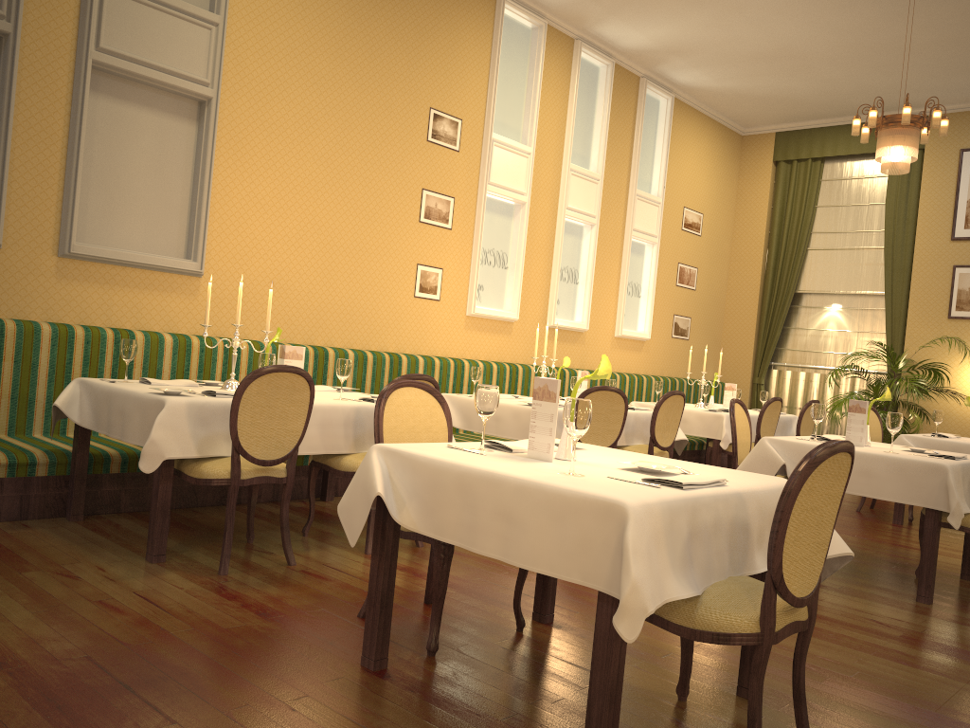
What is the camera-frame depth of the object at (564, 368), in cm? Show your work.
Opposite edges: (566, 356), (564, 394)
Real size across the view ~ 31.1 cm
Size in the image = sqrt((566 - 564)**2 + (394 - 356)**2) = 38 px
Focal length ~ 840 px
Distance = focal length * real size / size in the image = 840 * 31.1 / 38 = 687.5 cm
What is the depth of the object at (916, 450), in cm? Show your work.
Opposite edges: (901, 447), (934, 453)
Real size across the view ~ 20.0 cm
Size in the image = sqrt((934 - 901)**2 + (453 - 447)**2) = 34 px
Distance = focal length * real size / size in the image = 840 * 20.0 / 34 = 494.1 cm
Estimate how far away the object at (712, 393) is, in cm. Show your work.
Opposite edges: (716, 373), (709, 408)
Real size across the view ~ 37.2 cm
Size in the image = sqrt((716 - 709)**2 + (408 - 373)**2) = 36 px
Distance = focal length * real size / size in the image = 840 * 37.2 / 36 = 868.0 cm
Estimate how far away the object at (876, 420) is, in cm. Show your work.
Opposite edges: (888, 388), (878, 441)
Real size across the view ~ 32.7 cm
Size in the image = sqrt((888 - 878)**2 + (441 - 388)**2) = 54 px
Distance = focal length * real size / size in the image = 840 * 32.7 / 54 = 508.7 cm
